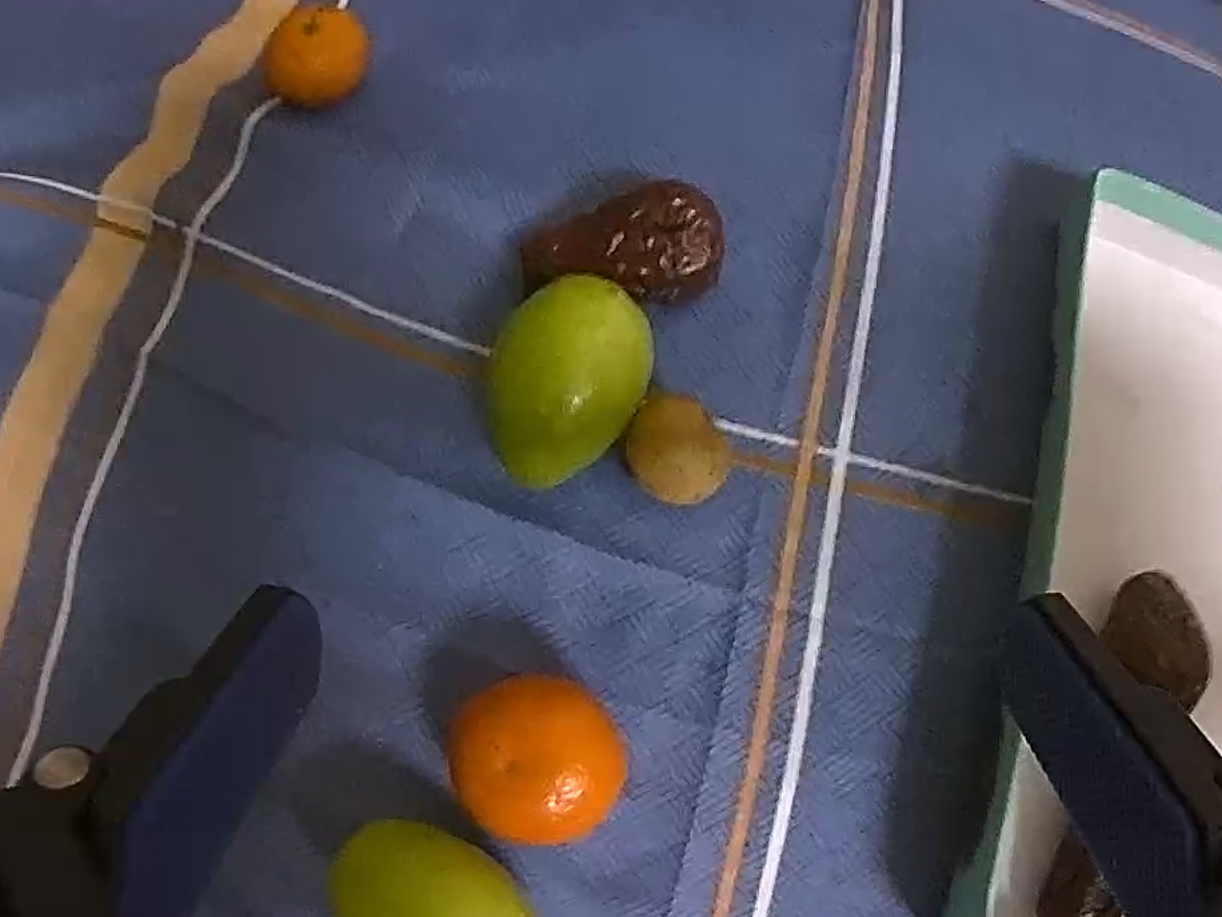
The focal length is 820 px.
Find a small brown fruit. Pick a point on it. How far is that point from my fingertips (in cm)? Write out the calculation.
Where the fingertips would meet: at (649, 563), depth ≈ 13.1 cm
Small brown fruit: at (675, 447), depth ≈ 18.8 cm
Forward = object depth - fingertip depth = 18.8 - 13.1 = 5.7 cm
Right of the fingertips ≈ 0.6 cm
Down from the fingertips ≈ -1.2 cm
Total distance = √(forward² + right² + down²) = √(5.7² + 0.6² + (-1.2)²) = 5.9 cm
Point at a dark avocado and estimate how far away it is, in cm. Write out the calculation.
Position in the image: (635, 238)
Opposite edges: (528, 229), (725, 247)
Size in pixels = √((725 - 528)² + (247 - 229)²) = 198 px
Real size ≈ 5.3 cm
Distance = focal length · real size / size in pixels = 820 · 5.3 / 198 = 21.9 cm
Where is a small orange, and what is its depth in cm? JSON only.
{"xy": [318, 56], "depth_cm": 22.8}
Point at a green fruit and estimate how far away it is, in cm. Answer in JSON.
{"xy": [432, 914], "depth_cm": 13.0}
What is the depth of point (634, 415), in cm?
19.4
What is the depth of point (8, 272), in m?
0.209
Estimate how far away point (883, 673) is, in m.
0.187
